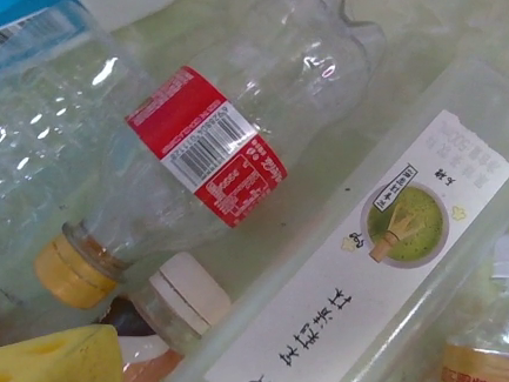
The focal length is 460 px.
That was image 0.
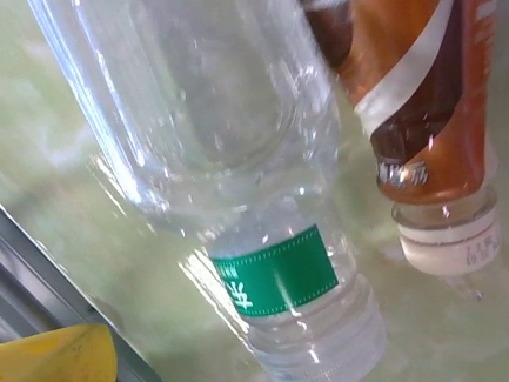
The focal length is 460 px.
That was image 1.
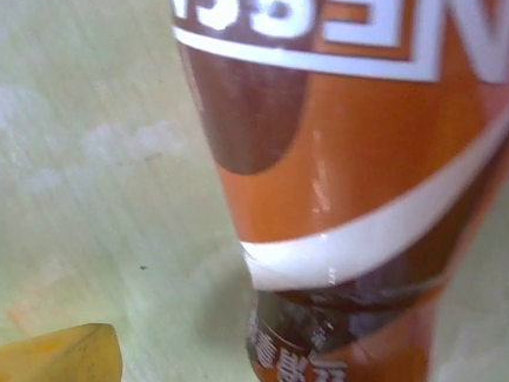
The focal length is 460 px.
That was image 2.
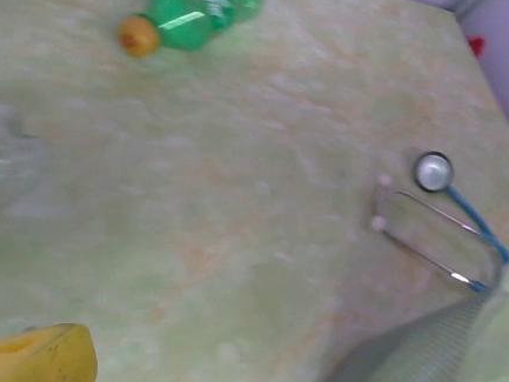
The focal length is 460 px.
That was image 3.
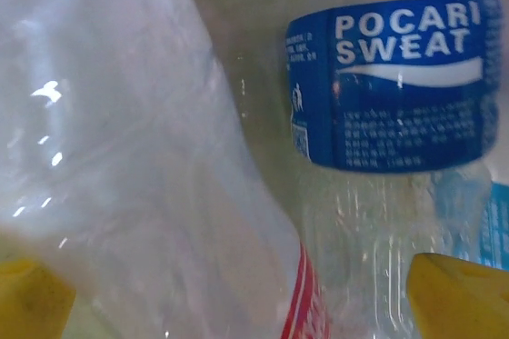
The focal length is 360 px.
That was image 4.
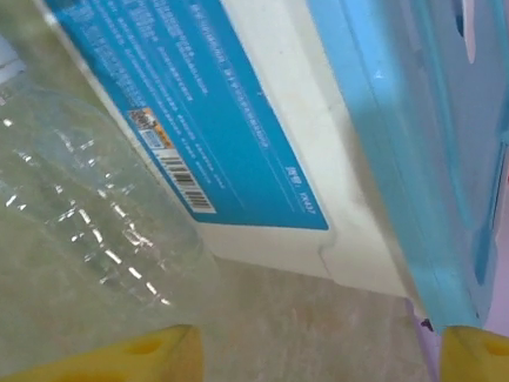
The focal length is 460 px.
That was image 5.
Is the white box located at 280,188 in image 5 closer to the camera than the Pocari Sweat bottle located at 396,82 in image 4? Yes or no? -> No.
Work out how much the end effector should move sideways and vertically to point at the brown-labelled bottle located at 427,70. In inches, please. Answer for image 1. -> Right 1.0 inches; up 1.5 inches.
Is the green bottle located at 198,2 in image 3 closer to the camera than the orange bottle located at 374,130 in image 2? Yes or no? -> No.
